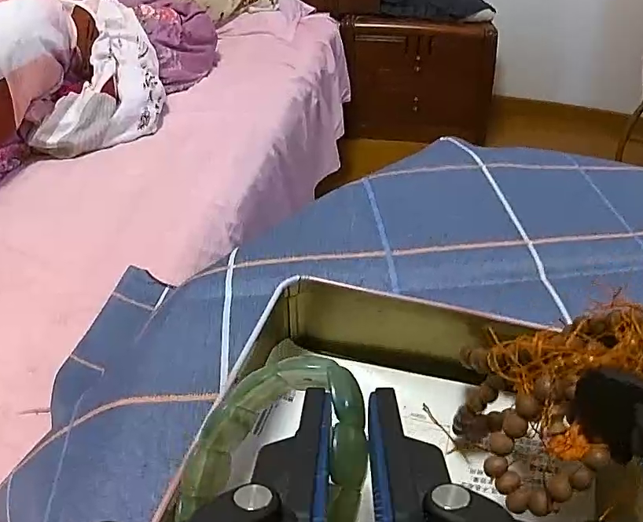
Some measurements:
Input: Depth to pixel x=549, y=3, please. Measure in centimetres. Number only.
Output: 163.0
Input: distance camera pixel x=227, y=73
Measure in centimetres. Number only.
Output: 107.9
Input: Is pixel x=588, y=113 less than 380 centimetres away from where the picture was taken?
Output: yep
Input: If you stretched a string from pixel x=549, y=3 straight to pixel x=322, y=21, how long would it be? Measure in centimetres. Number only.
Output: 98.3
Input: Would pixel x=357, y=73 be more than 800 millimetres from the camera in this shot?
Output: yep
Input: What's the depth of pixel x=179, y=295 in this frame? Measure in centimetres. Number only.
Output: 25.8
